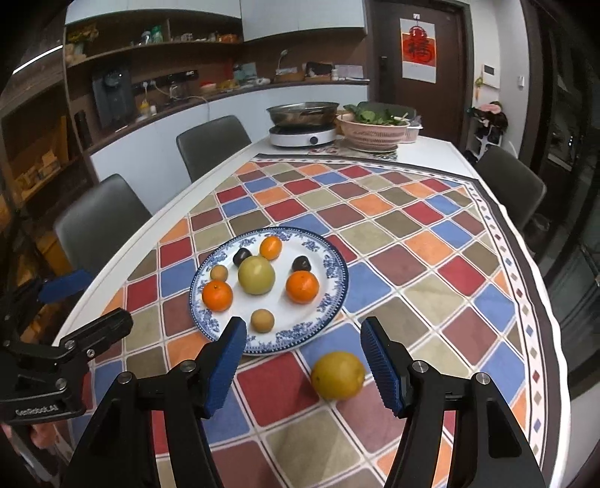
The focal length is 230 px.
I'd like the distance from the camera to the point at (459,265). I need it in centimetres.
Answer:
The depth is 30.5 centimetres.
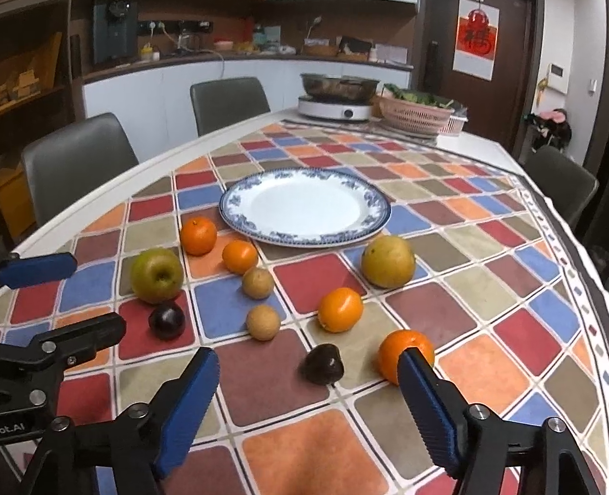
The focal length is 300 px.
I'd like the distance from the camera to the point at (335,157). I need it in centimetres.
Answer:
The depth is 56.7 centimetres.
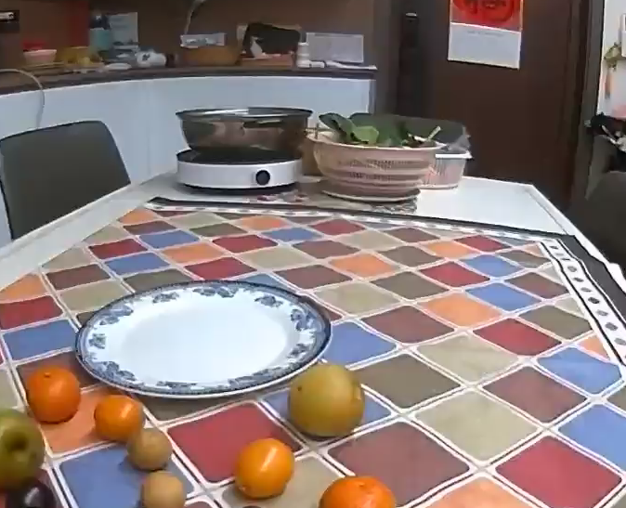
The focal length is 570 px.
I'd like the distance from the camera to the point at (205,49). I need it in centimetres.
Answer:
The depth is 225.0 centimetres.
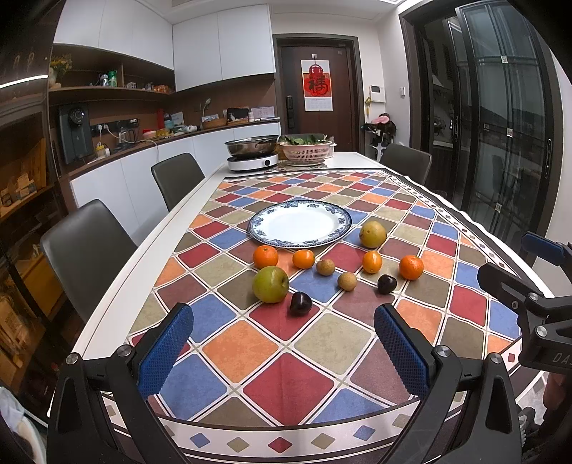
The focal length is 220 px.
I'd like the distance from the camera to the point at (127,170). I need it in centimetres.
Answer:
The depth is 96.2 centimetres.
